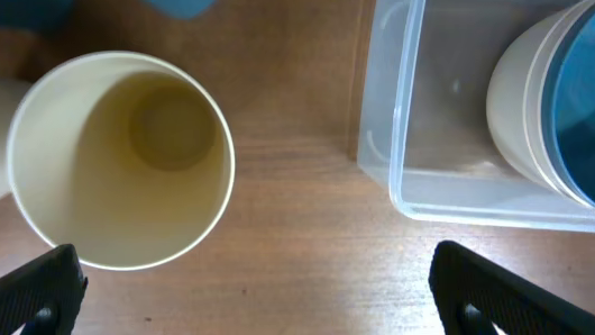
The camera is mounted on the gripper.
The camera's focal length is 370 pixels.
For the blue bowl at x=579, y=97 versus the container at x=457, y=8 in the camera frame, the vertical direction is down.
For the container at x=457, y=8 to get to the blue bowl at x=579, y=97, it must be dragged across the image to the right.
